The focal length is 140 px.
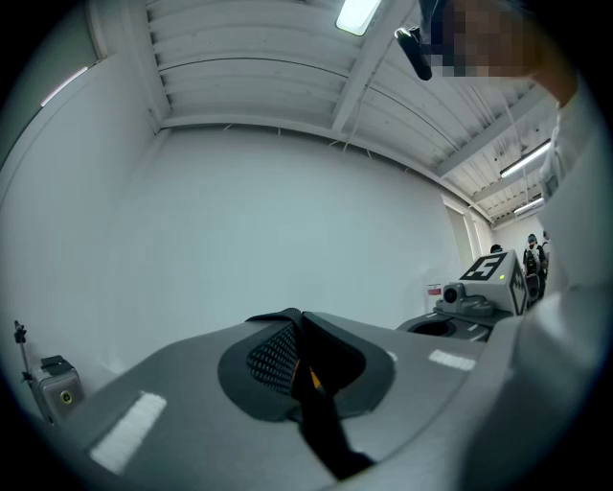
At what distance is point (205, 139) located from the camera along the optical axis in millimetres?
1198

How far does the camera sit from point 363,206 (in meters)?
1.373

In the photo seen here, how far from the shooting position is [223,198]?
1.063 m

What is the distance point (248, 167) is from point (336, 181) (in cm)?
86.9

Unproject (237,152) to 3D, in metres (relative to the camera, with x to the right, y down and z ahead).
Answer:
(-0.688, -0.902, 1.225)

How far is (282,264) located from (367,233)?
0.822 meters

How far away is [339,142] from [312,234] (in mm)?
1338

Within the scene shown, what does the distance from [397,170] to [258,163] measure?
1914 millimetres

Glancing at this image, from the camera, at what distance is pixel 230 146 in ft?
4.051

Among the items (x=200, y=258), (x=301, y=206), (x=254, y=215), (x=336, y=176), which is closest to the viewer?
(x=200, y=258)

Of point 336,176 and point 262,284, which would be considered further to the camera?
point 336,176

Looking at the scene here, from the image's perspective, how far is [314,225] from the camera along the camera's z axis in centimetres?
117.5

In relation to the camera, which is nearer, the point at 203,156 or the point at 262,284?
the point at 262,284

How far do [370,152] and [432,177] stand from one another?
4.167 feet

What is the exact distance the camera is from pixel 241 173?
46.07 inches

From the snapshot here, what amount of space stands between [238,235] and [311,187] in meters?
0.774

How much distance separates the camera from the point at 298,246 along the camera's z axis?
42.99 inches

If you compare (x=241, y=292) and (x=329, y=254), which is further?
(x=329, y=254)

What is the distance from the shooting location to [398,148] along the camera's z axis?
5.494 ft

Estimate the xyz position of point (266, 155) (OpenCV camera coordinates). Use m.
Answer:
(-0.393, -0.875, 1.291)

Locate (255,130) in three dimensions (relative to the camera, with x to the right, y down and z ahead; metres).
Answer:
(-0.589, -1.303, 1.376)

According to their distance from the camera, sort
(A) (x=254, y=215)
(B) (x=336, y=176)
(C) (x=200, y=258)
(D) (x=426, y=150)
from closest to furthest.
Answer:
(C) (x=200, y=258) < (A) (x=254, y=215) < (B) (x=336, y=176) < (D) (x=426, y=150)

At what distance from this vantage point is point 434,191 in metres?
1.957
